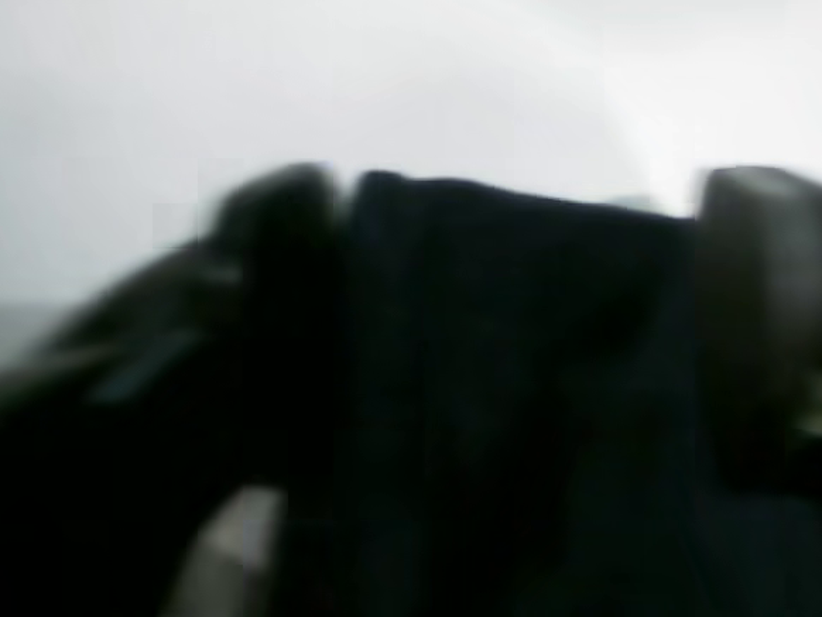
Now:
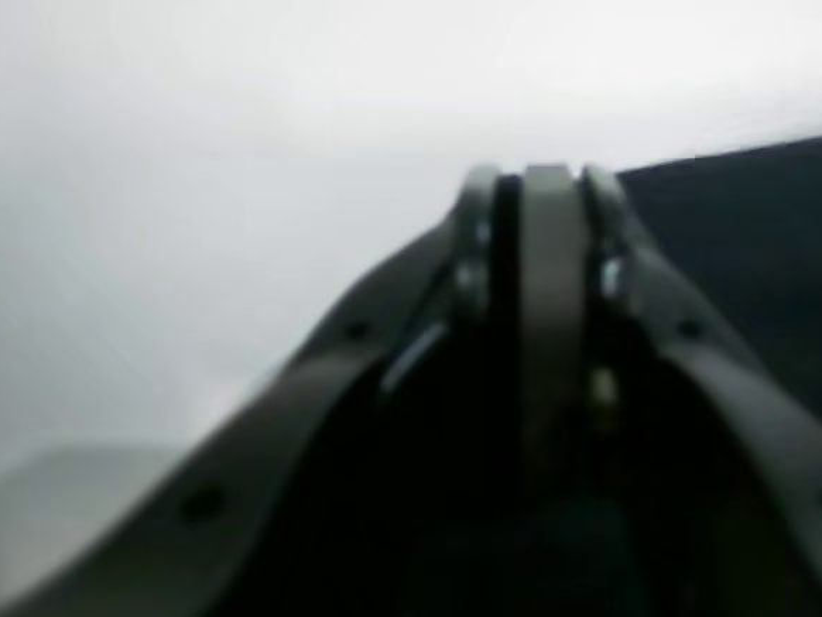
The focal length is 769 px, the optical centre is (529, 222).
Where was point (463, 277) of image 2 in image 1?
on the gripper
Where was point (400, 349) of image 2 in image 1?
on the gripper
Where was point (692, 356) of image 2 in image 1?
on the gripper
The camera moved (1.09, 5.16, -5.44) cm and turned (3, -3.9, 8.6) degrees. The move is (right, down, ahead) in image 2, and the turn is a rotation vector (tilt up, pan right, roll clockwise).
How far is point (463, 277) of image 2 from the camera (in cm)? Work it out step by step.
Match in image 1: it moves with the camera, so can't triangulate
Depth by eye ≈ 9.4 cm
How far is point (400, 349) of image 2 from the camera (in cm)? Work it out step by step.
Match in image 1: it moves with the camera, so can't triangulate
Depth by eye ≈ 8.3 cm
